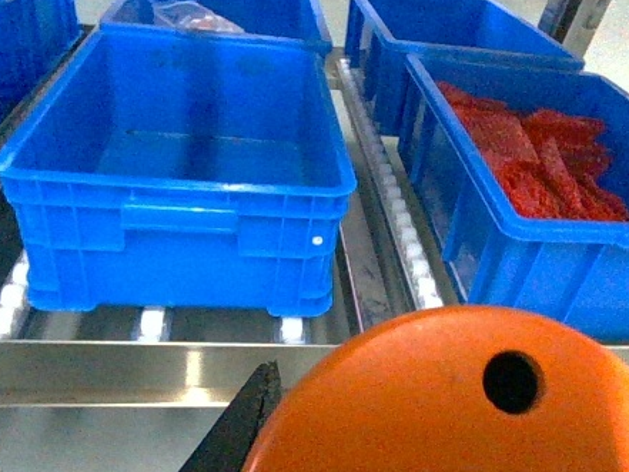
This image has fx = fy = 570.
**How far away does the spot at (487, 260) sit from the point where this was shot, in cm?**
Maybe 59.3cm.

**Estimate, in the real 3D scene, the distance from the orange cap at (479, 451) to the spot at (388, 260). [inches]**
It comes to 27.2in.

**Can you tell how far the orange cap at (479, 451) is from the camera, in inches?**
Its depth is about 2.7in.

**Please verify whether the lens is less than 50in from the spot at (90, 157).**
yep

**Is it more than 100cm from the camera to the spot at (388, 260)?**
nope

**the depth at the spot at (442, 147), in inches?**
28.9in from the camera.

